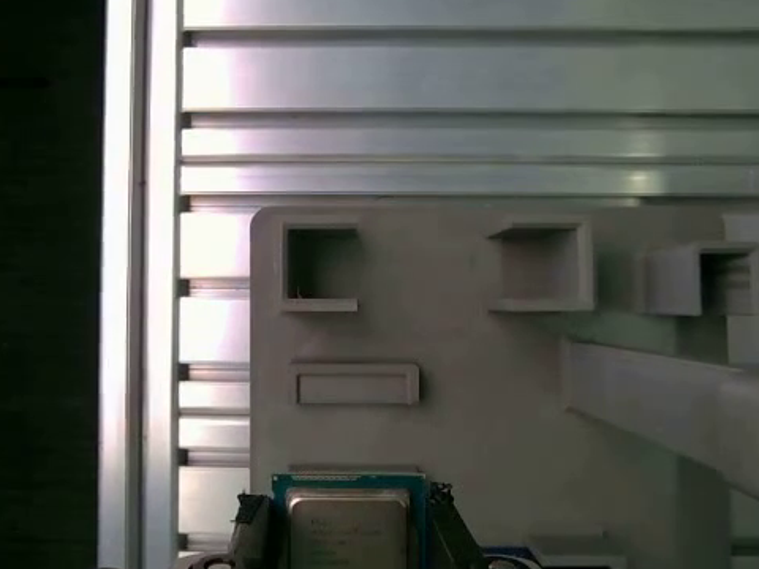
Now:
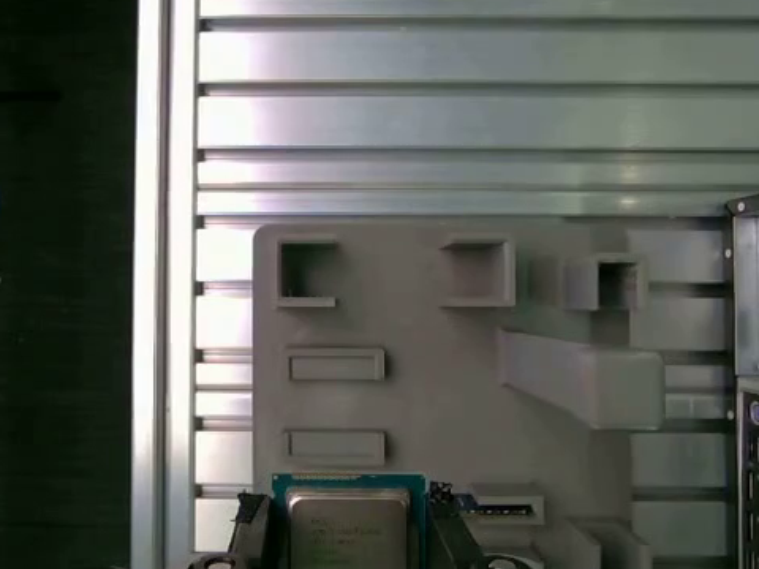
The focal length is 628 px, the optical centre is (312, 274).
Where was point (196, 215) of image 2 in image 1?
[180, 196]
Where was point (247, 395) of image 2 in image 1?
[243, 422]
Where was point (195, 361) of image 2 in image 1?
[178, 378]
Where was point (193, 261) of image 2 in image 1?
[176, 253]
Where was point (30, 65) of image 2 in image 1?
[16, 51]
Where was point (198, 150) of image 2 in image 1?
[182, 115]
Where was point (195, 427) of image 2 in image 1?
[178, 461]
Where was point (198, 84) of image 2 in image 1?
[183, 31]
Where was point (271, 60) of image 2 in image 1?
[270, 2]
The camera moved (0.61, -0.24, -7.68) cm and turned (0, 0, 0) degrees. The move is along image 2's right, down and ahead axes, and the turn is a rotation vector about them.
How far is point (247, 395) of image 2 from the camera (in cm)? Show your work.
In image 1: (243, 422)
Lens distortion: small
With the camera's turn undone = (243, 422) rotated by (0, 0, 0) degrees = (243, 422)
Shift in y = 422 - 395 = 27 px
Pixels from centre = 422 - 274 = 148 px
Depth = (focal length · move down - pixels from centre · move ahead) / shift = (628 · (-0.24) - 148 · (-7.68)) / 27 = (-150.72 - (-1136.64)) / 27 = 985.92 / 27 = 36.5 cm
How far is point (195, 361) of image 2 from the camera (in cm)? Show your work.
In image 1: (178, 378)
Lens distortion: small
With the camera's turn undone = (178, 378) rotated by (0, 0, 0) degrees = (178, 378)
Shift in x = 178 - 195 = -17 px
Pixels from centre = 178 - 312 = -134 px
Depth = (focal length · move right - pixels from centre · move ahead) / shift = (628 · 0.61 - (-134) · (-7.68)) / (-17) = (383.08 - 1029.12) / (-17) = -646.04 / (-17) = 38.0 cm
